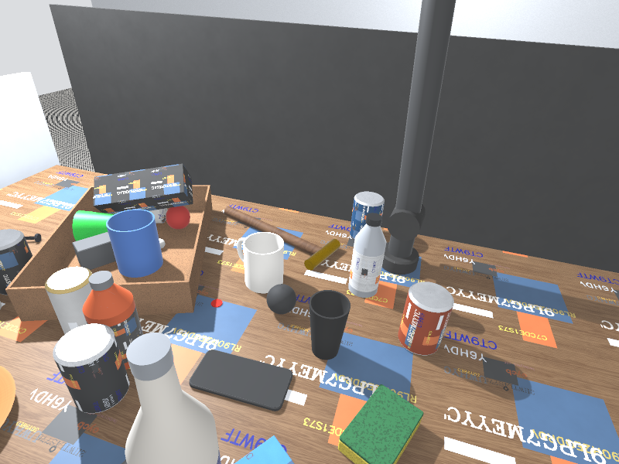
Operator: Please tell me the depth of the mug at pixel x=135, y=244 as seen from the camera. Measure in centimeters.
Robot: 75.2cm
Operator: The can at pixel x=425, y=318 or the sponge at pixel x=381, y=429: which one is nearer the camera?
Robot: the sponge
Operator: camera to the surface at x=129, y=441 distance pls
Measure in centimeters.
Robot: 31.6cm
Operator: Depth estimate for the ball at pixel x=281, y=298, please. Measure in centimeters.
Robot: 69.3cm
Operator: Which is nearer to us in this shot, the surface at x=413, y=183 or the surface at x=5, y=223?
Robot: the surface at x=413, y=183
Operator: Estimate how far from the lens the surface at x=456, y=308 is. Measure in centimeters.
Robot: 76.5cm
